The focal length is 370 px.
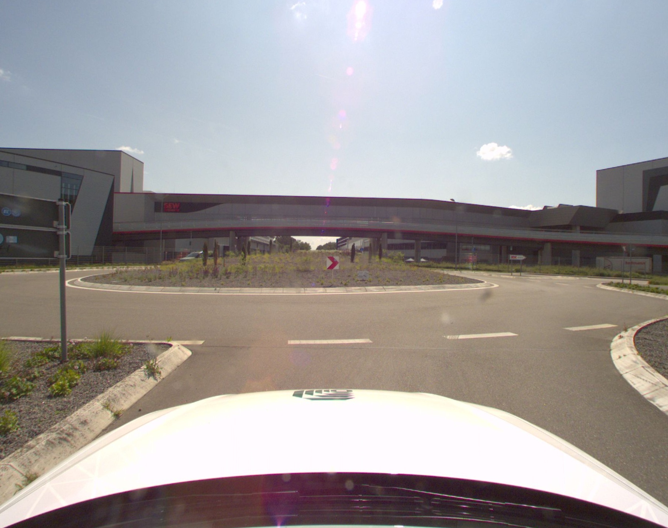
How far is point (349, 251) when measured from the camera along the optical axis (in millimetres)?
28754

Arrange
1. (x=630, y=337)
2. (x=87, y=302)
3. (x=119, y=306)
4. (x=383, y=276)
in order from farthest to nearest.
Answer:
(x=383, y=276)
(x=87, y=302)
(x=119, y=306)
(x=630, y=337)

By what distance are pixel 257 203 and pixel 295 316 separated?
63646 mm

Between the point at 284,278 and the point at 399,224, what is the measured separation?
44.6 meters

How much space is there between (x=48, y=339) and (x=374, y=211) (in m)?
67.4

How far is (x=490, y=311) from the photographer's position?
9.99 m

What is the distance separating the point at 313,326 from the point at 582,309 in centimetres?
820

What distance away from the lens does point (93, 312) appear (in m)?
8.85

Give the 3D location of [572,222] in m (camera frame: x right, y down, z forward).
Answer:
(49.08, -8.65, 77.73)

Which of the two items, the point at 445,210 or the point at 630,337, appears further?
the point at 445,210

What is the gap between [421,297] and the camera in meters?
12.4

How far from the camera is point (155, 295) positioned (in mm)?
12397

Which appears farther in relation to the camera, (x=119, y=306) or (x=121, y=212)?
(x=121, y=212)

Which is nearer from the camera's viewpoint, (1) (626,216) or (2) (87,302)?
(2) (87,302)

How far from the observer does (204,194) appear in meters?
67.6

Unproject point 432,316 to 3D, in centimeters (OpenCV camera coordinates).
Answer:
(237, 123, 908)

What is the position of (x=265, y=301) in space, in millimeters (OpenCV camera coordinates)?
(-2090, 1101, 10850)

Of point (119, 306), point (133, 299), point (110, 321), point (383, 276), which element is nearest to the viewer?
point (110, 321)

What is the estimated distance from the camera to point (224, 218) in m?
69.6

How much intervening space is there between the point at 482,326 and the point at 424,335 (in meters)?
1.72

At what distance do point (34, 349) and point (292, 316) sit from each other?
500 centimetres

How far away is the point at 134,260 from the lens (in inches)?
1623

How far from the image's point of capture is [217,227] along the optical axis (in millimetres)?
57354
